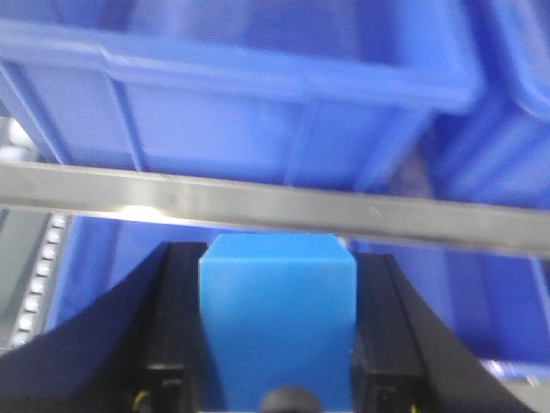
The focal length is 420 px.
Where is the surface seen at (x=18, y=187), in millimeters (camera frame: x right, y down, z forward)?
(-231, 0, 402)

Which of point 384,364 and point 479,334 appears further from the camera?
point 479,334

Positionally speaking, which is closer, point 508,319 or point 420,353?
point 420,353

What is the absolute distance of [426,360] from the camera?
0.074 meters

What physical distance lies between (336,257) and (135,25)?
18.91 inches

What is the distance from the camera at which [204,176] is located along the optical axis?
39.9 centimetres

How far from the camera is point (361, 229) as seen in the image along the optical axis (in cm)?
42.4

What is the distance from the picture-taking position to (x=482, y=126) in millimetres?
369

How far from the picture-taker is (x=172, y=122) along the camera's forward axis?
1.049 ft

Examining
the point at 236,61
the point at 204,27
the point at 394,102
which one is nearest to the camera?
the point at 236,61

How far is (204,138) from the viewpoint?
13.11 inches

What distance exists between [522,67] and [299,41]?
285 millimetres

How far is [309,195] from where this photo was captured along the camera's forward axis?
406 millimetres

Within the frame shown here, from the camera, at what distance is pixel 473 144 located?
0.384 meters

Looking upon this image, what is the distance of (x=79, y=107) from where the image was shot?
31.8 centimetres

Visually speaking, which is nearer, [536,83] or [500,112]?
[536,83]

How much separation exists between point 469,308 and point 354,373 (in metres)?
0.929

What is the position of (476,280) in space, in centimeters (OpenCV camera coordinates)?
(45.2, 20.0, 91.2)

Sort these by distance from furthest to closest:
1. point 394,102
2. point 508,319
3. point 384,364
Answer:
1. point 508,319
2. point 394,102
3. point 384,364

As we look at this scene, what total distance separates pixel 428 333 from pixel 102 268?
0.852 meters

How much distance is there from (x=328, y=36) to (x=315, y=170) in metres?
0.243

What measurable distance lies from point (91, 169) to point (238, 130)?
6.68 inches

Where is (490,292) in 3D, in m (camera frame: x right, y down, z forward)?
(0.476, 0.221, 0.901)
